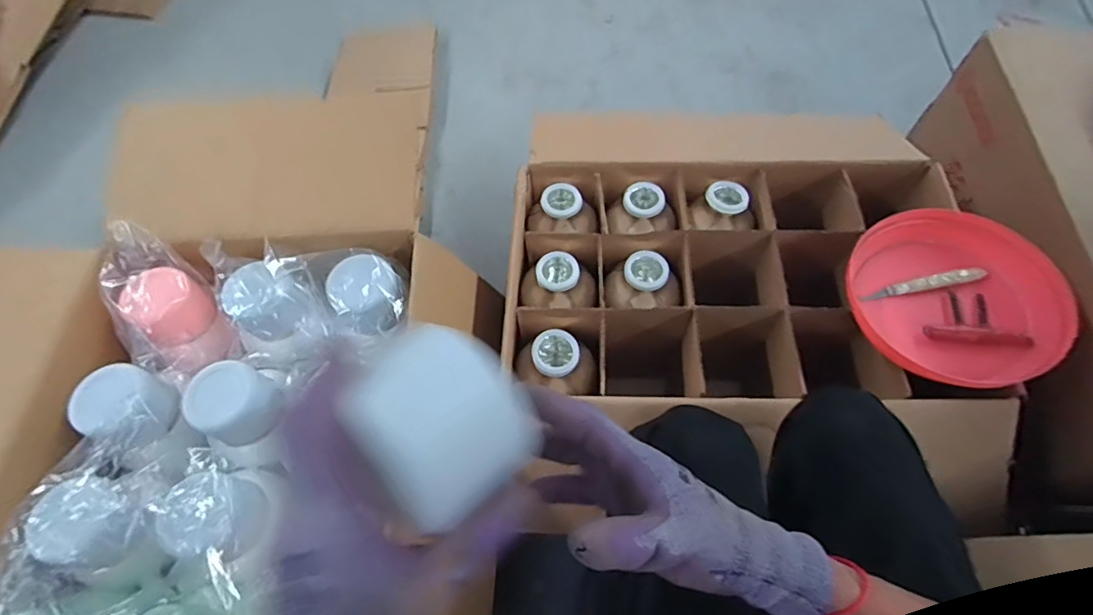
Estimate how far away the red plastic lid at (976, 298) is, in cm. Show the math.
Opposite edges: (848, 298), (1076, 298)
Actual span ≈ 27.6 cm
Span in pixels = 1076 − 848 = 228 px
Focal length ≈ 540 px
Distance = focal length × actual span / span in pixels = 540 × 27.6 / 228 = 65.4 cm
